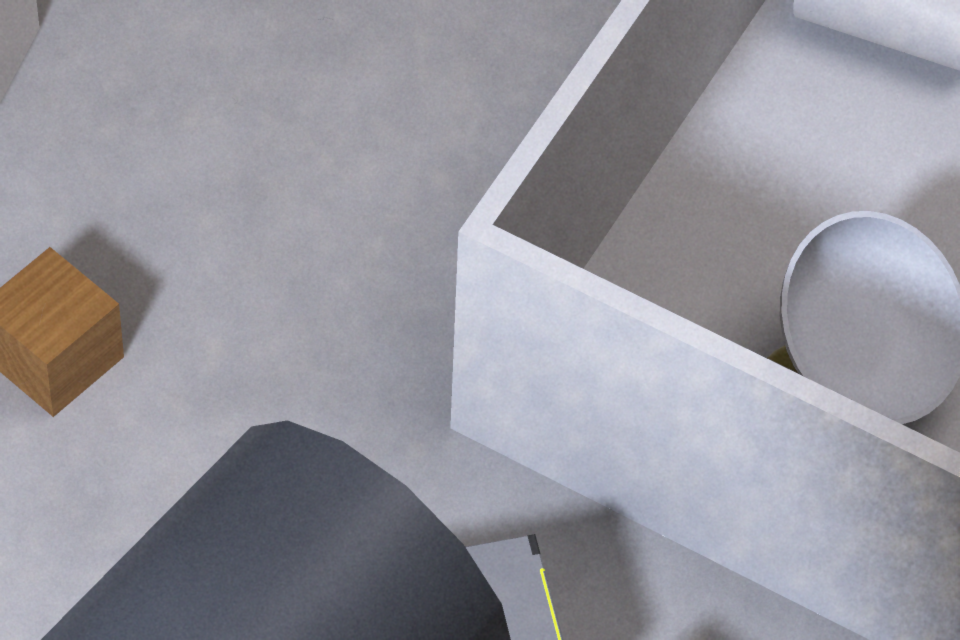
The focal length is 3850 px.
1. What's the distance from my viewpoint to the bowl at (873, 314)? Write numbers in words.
One hundred eighty-seven centimetres.
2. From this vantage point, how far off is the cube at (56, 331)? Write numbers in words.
One hundred eighty-four centimetres.
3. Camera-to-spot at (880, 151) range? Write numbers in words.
One hundred ninety-seven centimetres.
